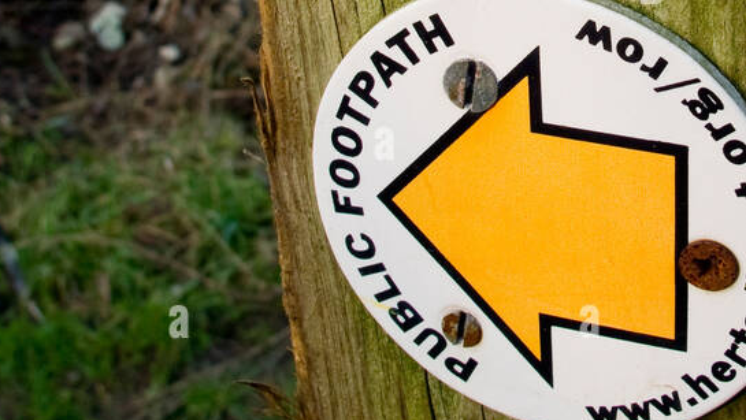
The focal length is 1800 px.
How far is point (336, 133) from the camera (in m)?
0.27
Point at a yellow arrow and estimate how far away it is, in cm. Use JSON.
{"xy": [552, 222], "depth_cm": 26.0}
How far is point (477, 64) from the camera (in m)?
0.25
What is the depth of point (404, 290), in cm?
27.4
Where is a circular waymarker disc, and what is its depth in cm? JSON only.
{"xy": [557, 208], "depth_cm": 25.9}
